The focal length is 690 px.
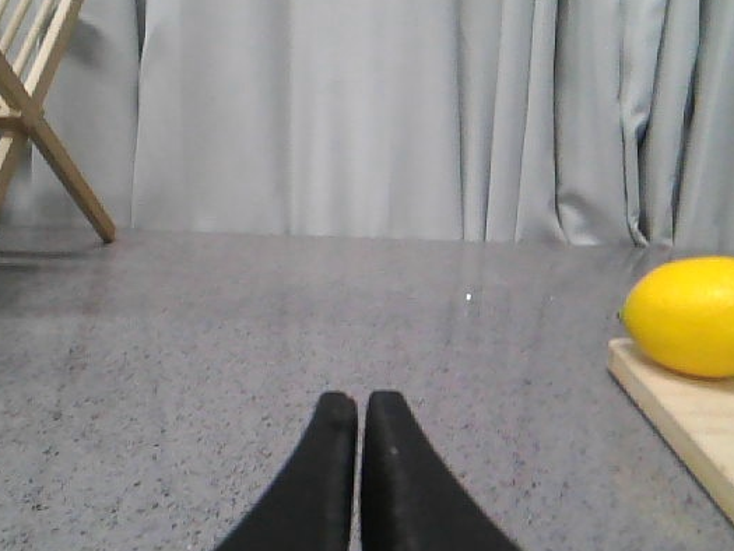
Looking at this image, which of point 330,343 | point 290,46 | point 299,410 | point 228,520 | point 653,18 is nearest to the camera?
point 228,520

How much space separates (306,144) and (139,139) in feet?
0.60

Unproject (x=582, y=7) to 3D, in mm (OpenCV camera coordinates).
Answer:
(221, -275, 701)

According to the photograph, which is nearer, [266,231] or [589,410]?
[589,410]

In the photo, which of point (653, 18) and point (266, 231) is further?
point (266, 231)

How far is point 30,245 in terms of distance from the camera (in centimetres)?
70.3

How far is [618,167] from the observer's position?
0.74m

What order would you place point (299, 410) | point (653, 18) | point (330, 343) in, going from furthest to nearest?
point (653, 18)
point (330, 343)
point (299, 410)

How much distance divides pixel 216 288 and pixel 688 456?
38.3cm

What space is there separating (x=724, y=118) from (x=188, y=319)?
1.958 ft

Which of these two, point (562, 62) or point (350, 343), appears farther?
point (562, 62)

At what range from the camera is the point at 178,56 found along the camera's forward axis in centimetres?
71.7

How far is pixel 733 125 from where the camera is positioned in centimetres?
75.0

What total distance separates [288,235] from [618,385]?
0.44 m

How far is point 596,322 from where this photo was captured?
53.7cm

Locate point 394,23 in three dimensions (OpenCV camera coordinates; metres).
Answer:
(0.029, -0.265, 0.714)

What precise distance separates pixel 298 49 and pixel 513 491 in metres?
0.58

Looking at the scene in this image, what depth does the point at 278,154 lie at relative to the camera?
2.531 ft

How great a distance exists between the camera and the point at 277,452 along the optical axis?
0.34 metres

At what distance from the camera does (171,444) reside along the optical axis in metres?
0.35

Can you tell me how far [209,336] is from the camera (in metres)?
0.48

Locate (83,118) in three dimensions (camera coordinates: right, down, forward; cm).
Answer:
(-30.8, -17.1, 74.4)

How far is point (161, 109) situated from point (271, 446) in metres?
0.50
